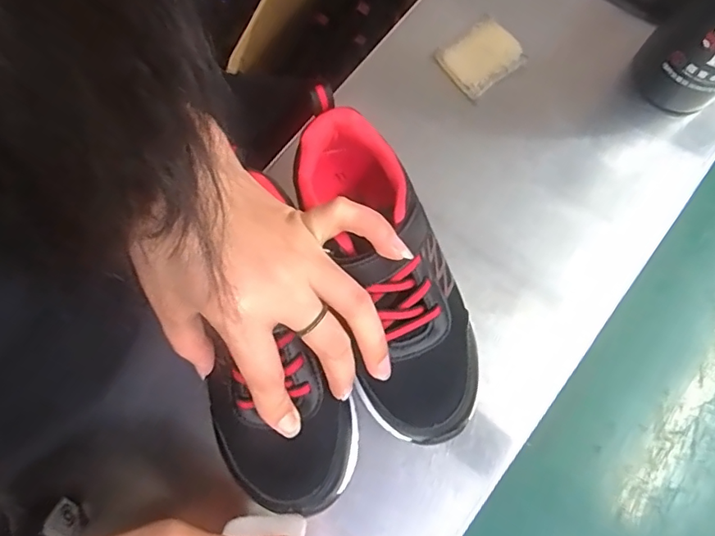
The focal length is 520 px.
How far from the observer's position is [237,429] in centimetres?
28.4

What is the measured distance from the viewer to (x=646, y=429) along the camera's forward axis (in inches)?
13.24

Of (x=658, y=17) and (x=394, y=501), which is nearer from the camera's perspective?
(x=394, y=501)

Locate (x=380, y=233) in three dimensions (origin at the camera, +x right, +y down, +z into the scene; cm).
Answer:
(1.1, -1.7, 25.1)

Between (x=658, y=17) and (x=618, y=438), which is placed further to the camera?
(x=658, y=17)

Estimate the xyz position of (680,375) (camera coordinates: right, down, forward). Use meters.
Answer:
(0.219, 0.073, 0.342)

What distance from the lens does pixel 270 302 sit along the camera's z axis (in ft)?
0.777

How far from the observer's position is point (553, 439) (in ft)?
1.113

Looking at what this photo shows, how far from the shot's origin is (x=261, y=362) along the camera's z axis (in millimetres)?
246

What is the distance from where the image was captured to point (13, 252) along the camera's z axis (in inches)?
6.98

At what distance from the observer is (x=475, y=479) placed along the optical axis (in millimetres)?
311

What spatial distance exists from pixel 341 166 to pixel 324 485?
18.9cm

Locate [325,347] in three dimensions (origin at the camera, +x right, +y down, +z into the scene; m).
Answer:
(-0.015, 0.038, 0.250)

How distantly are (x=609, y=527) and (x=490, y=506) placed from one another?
0.076 meters

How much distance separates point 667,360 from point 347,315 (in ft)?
0.779

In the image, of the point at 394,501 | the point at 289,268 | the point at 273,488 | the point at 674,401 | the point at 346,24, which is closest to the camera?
the point at 289,268

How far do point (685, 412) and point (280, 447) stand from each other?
267mm

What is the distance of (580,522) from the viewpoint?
326 millimetres

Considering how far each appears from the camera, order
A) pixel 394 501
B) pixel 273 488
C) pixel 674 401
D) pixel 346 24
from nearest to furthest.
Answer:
pixel 273 488 < pixel 394 501 < pixel 674 401 < pixel 346 24

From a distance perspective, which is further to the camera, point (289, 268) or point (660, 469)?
point (660, 469)

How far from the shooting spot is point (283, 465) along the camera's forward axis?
0.277 m

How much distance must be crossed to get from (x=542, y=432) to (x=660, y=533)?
0.094 meters

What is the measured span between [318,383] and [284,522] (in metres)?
0.076
